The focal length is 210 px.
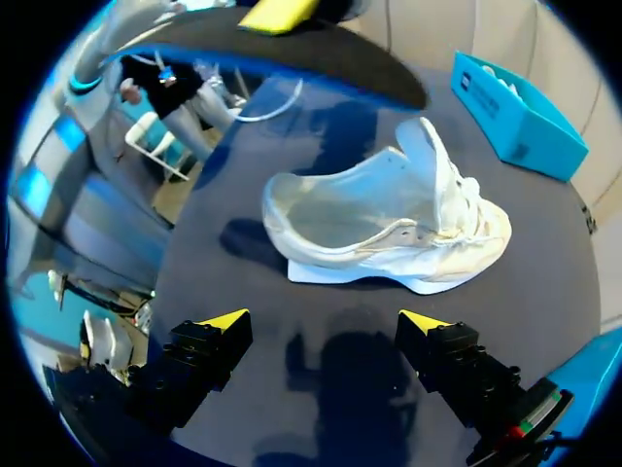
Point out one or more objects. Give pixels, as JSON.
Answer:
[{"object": "shoe", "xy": [389, 227]}]

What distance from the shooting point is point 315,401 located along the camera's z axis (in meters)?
0.178

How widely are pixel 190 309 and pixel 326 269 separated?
218 mm

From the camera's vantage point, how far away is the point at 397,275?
0.626 feet

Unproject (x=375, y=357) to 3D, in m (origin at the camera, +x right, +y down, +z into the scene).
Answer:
(0.055, 0.129, 0.192)

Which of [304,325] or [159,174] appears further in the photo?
[159,174]

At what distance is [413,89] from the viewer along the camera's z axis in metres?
0.078

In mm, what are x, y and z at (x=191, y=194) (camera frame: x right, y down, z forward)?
(-277, -94, 354)

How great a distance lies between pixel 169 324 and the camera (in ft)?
0.785

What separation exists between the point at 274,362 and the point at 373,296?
0.141 meters

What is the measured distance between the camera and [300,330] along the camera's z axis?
0.218 m

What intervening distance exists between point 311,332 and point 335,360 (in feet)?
0.141

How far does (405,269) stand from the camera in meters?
0.177

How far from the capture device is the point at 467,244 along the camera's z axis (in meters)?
0.165

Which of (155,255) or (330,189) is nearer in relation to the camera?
(330,189)

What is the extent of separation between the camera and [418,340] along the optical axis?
0.273 ft

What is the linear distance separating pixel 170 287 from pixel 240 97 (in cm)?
241.8

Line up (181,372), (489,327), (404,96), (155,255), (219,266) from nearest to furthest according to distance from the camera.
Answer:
1. (181,372)
2. (404,96)
3. (489,327)
4. (219,266)
5. (155,255)
